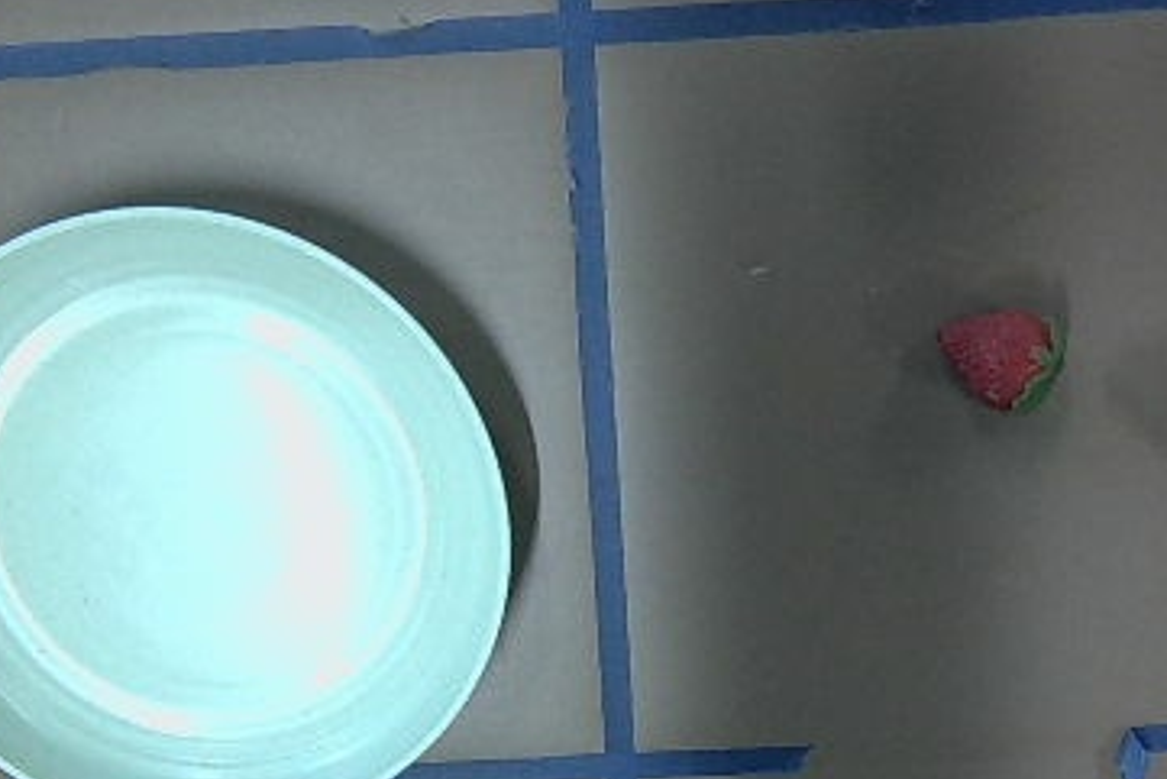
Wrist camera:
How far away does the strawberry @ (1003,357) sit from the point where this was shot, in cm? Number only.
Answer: 43.7
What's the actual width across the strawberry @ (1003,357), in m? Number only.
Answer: 0.032
